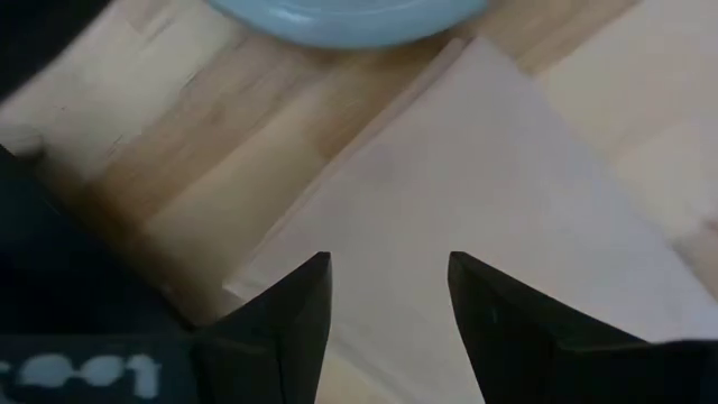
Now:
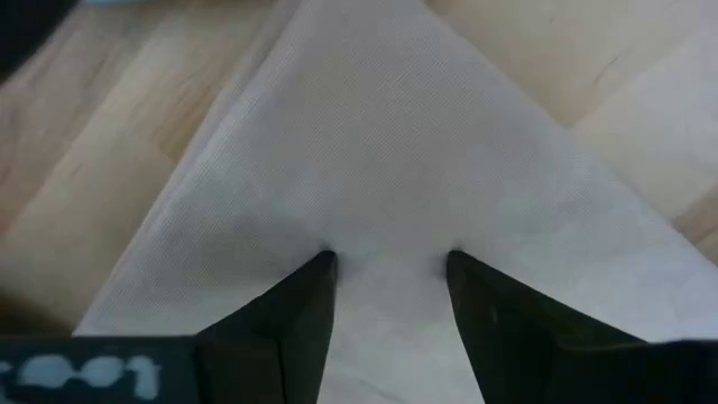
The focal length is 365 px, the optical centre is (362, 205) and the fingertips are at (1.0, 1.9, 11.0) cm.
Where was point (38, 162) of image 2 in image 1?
[222, 146]
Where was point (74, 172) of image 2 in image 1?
[247, 156]
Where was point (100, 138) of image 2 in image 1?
[275, 134]
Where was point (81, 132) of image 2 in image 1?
[262, 129]
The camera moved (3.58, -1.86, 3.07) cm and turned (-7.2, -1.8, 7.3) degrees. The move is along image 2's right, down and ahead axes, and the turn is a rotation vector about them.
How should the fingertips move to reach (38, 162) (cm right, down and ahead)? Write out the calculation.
Match in image 1: (222, 146)
Lens distortion: small
With the camera's turn undone = (222, 146) rotated by (7.2, 1.8, -7.3) degrees = (222, 117)
Parallax in x = 222 - 38 = 184 px
Pixels from centre = 222 - 362 = -140 px
Depth = (focal length * move right - pixels from centre * move ahead) / parallax = (365 * 3.58 - (-140) * 3.07) / 184 = (1306.7 - (-429.8)) / 184 = 1736.5 / 184 = 9.4 cm
Right of the camera = (x - centre x) * depth / focal length = (38 - 362) * 9.4 / 365 = -8.3 cm
Down from the camera = (y - centre y) * depth / focal length = (162 - 205) * 9.4 / 365 = -1.1 cm
From the fingertips = (right, down, depth) - fingertips = (-8.3, -1.1, 9.4) - (1.0, 1.9, 11.0) = (-9.3, -3.0, -1.6) cm
If I closed now, would that point be between the fingertips? no
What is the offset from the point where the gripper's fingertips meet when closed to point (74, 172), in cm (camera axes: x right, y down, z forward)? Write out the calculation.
Match in image 1: (247, 156)
Lens distortion: small
With the camera's turn undone = (247, 156) rotated by (7.2, 1.8, -7.3) degrees = (249, 124)
Parallax in x = 249 - 74 = 175 px
Pixels from centre = 249 - 362 = -113 px
Depth = (focal length * move right - pixels from centre * move ahead) / parallax = (365 * 3.58 - (-113) * 3.07) / 175 = (1306.7 - (-346.91)) / 175 = 1653.61 / 175 = 9.4 cm
Right of the camera = (x - centre x) * depth / focal length = (74 - 362) * 9.4 / 365 = -7.4 cm
Down from the camera = (y - centre y) * depth / focal length = (172 - 205) * 9.4 / 365 = -0.8 cm
From the fingertips = (right, down, depth) - fingertips = (-7.4, -0.8, 9.4) - (1.0, 1.9, 11.0) = (-8.4, -2.7, -1.6) cm
If I closed now, would that point be between the fingertips? no
